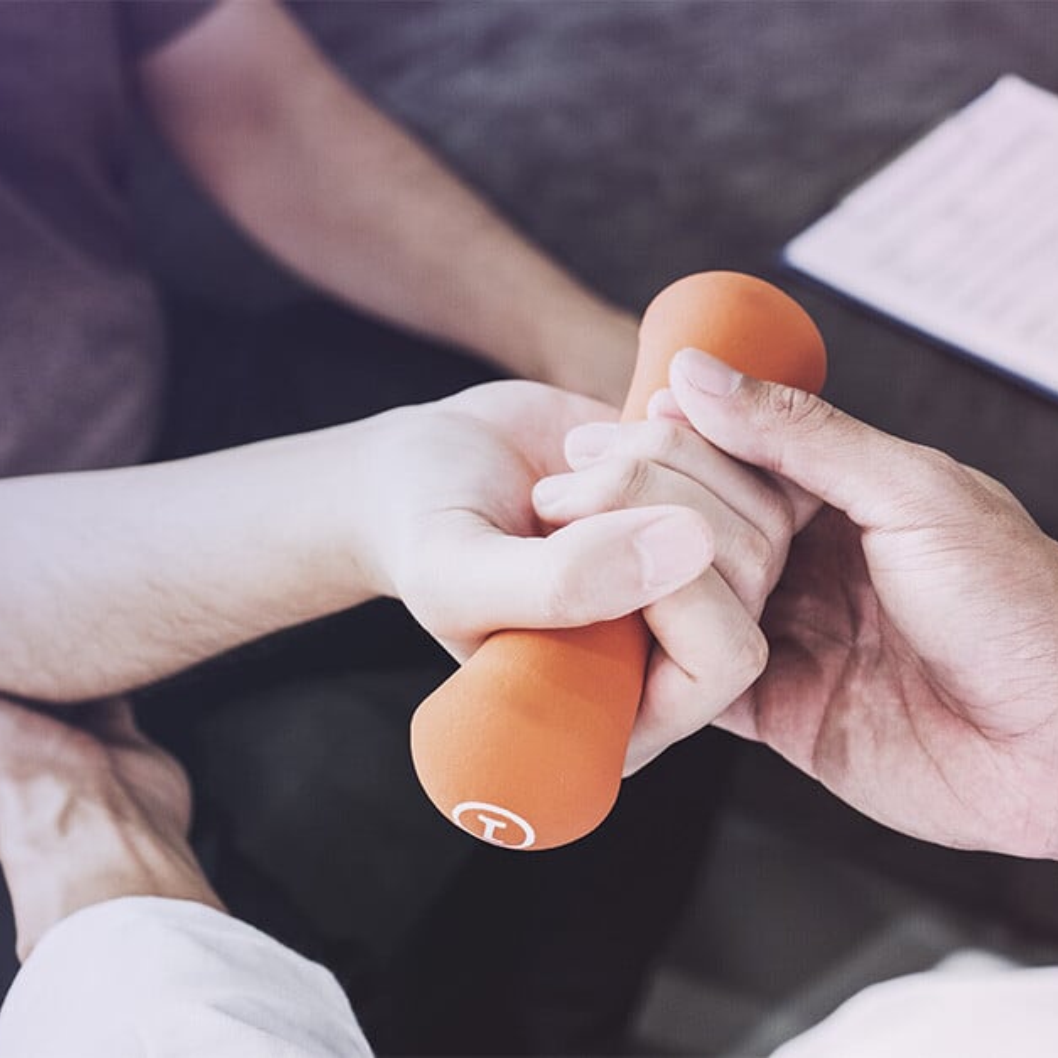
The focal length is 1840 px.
In this photo, of the orange dumbbell at (588, 677) and the point at (265, 770), the more distant one is the point at (265, 770).
Measured from the camera, the closer of the point at (19, 316) and the point at (937, 567) is the point at (937, 567).
The camera depth at the point at (545, 453) is 0.598 metres.
